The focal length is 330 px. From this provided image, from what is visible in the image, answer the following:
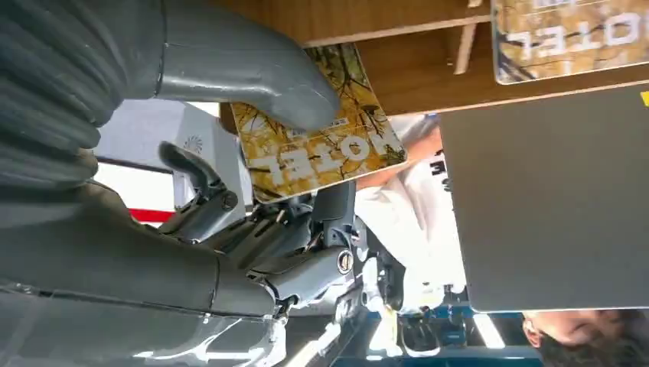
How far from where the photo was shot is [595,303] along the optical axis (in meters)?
0.206

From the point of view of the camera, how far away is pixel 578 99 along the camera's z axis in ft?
0.767

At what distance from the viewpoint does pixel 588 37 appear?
0.323 feet

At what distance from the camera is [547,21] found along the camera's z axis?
97 mm

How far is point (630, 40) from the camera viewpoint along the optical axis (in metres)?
0.098

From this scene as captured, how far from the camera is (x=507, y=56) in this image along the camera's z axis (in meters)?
0.100

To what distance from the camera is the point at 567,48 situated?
0.099 metres

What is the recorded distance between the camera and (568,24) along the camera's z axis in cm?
9.7

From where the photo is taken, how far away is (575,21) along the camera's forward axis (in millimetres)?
97
